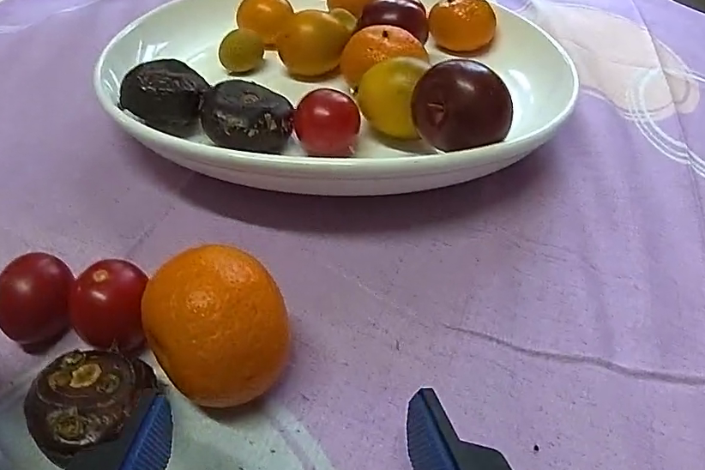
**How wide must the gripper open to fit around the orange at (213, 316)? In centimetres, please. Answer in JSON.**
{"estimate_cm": 3.9}

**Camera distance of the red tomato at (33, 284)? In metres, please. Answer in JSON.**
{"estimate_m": 0.165}

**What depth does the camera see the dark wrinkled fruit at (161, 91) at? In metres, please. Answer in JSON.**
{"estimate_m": 0.224}

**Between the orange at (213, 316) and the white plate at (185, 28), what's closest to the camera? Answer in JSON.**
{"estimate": "orange"}

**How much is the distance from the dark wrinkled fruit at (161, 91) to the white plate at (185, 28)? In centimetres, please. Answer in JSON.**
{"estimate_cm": 12.1}

